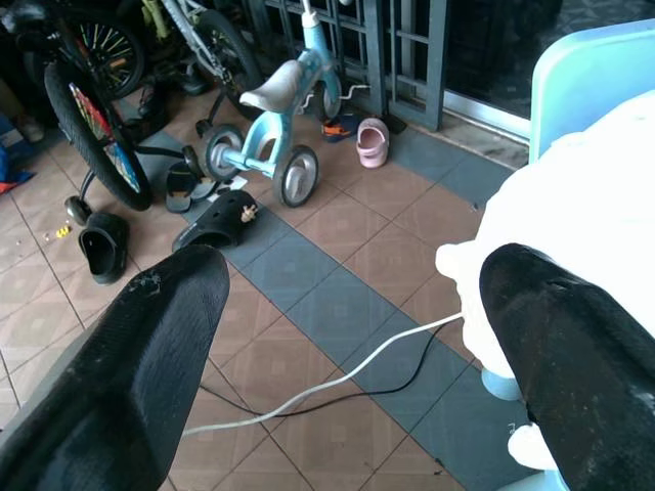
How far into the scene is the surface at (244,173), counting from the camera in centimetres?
124.7
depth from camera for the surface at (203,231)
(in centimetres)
102.7
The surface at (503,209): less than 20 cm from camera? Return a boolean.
false
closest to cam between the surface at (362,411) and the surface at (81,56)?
surface at (362,411)
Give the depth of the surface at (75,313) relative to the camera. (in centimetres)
104.3
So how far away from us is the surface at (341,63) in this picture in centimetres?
128.3
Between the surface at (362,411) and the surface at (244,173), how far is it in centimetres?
77.0
